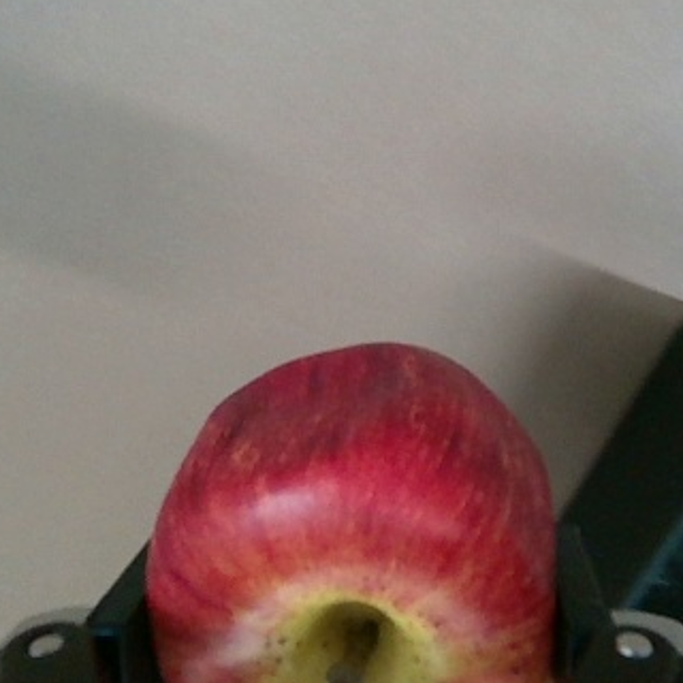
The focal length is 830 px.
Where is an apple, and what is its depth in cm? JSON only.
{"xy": [353, 553], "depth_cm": 11.8}
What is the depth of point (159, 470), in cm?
37.9
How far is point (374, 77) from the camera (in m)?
0.324
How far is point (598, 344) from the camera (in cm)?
35.3
